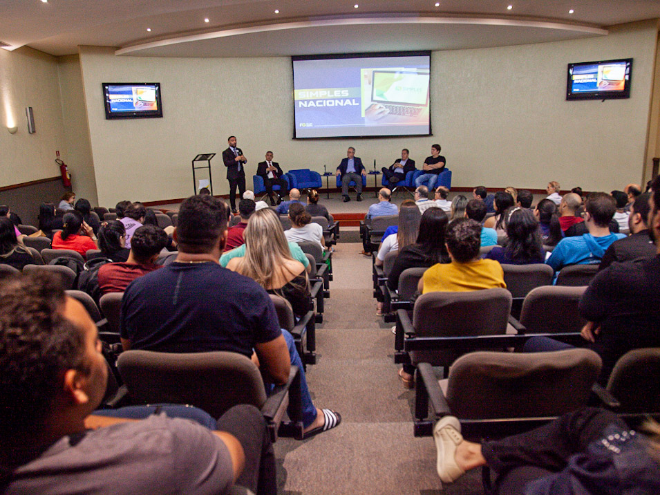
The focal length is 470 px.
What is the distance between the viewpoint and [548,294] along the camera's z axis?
2.39 metres

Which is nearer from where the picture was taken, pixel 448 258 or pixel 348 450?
pixel 348 450

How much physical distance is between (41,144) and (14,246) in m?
7.96

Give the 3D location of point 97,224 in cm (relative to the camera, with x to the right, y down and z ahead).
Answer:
(-306, -30, 608)

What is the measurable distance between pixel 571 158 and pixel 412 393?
9.80 m

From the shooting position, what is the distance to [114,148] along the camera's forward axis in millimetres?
10574

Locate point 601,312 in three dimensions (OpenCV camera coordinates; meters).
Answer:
(1.01, 0.24, 1.76)

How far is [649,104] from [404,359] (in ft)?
32.8

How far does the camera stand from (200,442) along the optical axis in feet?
3.08

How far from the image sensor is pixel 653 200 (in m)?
1.74

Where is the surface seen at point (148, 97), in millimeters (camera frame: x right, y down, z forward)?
(-4148, -3427, 10588)

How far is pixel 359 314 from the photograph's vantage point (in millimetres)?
4295

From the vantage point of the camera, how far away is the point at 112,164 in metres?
10.6

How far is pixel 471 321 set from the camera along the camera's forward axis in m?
2.28

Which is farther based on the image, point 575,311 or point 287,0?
point 287,0

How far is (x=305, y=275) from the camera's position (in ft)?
9.28

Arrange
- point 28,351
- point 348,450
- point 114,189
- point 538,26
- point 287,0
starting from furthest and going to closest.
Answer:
1. point 114,189
2. point 538,26
3. point 287,0
4. point 348,450
5. point 28,351

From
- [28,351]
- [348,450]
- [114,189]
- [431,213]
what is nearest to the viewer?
[28,351]

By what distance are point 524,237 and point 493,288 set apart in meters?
0.96

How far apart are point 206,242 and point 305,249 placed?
257 cm

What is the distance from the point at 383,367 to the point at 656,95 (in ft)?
35.5

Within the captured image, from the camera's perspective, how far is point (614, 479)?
2.95 ft

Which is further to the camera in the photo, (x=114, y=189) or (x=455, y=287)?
(x=114, y=189)
